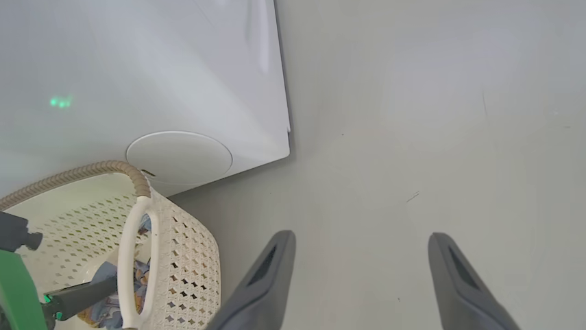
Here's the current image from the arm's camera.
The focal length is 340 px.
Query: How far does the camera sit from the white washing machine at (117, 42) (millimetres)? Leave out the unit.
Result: 274
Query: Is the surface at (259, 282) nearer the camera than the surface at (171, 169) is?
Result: Yes
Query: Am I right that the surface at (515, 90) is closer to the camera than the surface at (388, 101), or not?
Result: Yes
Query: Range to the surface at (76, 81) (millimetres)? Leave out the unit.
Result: 301
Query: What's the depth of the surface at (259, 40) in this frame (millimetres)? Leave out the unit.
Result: 444
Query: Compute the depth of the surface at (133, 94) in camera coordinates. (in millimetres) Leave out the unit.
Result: 319
